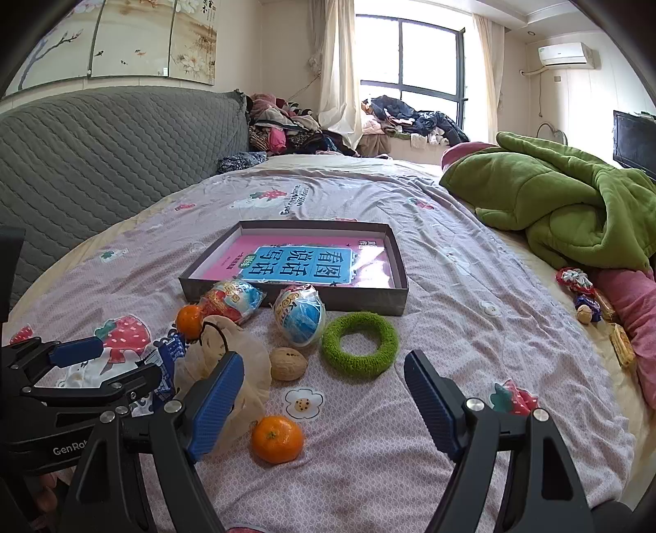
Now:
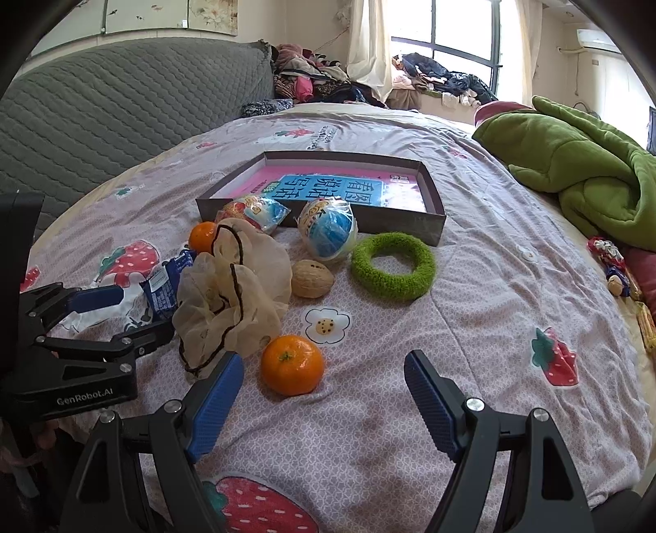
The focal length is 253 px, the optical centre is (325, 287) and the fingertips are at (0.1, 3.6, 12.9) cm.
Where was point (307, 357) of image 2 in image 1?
[289, 434]
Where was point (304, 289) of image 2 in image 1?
[282, 375]
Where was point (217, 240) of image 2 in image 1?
[204, 333]
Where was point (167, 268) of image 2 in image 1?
[160, 351]
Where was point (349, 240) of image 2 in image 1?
[319, 328]
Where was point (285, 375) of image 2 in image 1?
[272, 449]
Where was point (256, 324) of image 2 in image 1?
[245, 410]
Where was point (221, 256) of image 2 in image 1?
[208, 347]
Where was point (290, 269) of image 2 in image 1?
[269, 361]
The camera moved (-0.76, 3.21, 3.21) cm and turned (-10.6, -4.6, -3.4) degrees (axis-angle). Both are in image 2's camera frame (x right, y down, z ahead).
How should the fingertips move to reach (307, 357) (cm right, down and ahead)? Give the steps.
In image 1: (289, 434)
Lens distortion: too large to triangulate
Estimated depth ≈ 14.0 cm
Right of the camera = (x − centre x) × depth ÷ focal length = (307 − 325) × 14.0 ÷ 253 = -1.0 cm
Down from the camera = (y − centre y) × depth ÷ focal length = (357 − 287) × 14.0 ÷ 253 = 3.9 cm
From the fingertips = (right, down, depth) − fingertips = (-1.0, 3.9, 14.0) − (0.1, 3.6, 12.9) = (-1.1, 0.3, 1.1) cm
Between the fingers? maybe
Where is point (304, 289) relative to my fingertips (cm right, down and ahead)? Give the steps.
In image 1: (282, 375)
Lens distortion: too large to triangulate
Estimated depth ≈ 18.1 cm
Right of the camera = (x − centre x) × depth ÷ focal length = (304 − 325) × 18.1 ÷ 253 = -1.5 cm
Down from the camera = (y − centre y) × depth ÷ focal length = (289 − 287) × 18.1 ÷ 253 = 0.1 cm
From the fingertips = (right, down, depth) − fingertips = (-1.5, 0.1, 18.1) − (0.1, 3.6, 12.9) = (-1.6, -3.5, 5.2) cm
Between the fingers? no
